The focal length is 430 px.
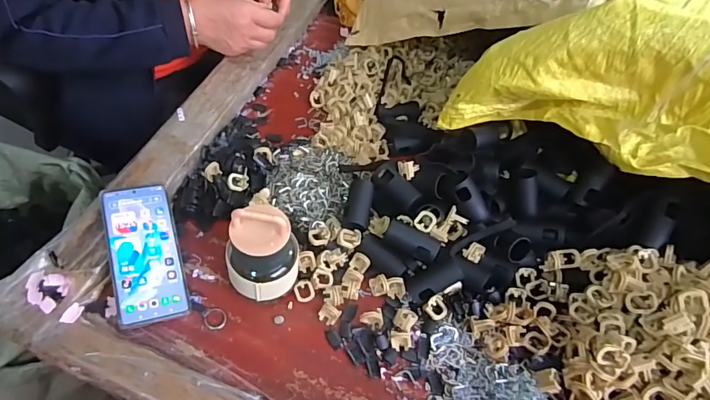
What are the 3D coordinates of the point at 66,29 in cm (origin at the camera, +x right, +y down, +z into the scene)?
(-36.5, -21.4, 52.2)

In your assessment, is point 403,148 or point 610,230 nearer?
point 610,230

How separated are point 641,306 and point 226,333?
43.0 cm

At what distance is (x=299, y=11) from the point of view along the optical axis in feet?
2.53

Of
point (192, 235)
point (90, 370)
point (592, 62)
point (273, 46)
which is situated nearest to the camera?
point (90, 370)

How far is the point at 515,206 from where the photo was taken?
1.883ft

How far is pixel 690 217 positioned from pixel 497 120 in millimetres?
226

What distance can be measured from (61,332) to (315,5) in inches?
25.91

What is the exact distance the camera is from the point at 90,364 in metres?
0.41

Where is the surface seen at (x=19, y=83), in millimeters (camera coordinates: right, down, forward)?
(-497, -172, 599)

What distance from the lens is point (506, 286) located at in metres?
0.52

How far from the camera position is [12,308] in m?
0.41

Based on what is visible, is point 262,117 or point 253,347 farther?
point 262,117

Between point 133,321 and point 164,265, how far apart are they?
0.07 metres

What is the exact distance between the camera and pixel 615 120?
50.8cm

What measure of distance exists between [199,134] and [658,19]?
0.51m

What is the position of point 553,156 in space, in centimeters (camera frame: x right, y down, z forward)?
(24.7, -5.3, 58.5)

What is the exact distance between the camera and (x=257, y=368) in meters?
0.44

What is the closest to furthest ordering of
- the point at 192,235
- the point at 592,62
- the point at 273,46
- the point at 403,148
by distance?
1. the point at 592,62
2. the point at 192,235
3. the point at 403,148
4. the point at 273,46

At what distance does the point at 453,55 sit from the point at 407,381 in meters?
0.49

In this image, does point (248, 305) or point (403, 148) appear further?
point (403, 148)

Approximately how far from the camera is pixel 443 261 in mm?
500

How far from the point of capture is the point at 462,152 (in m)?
0.56
